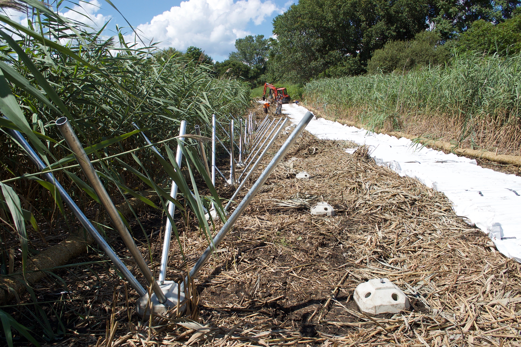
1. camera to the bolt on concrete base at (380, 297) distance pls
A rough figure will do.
roughly 2.0 m
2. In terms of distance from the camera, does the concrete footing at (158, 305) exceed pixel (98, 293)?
no
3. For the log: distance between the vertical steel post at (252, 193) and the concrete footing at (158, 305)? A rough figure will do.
roughly 0.8 m
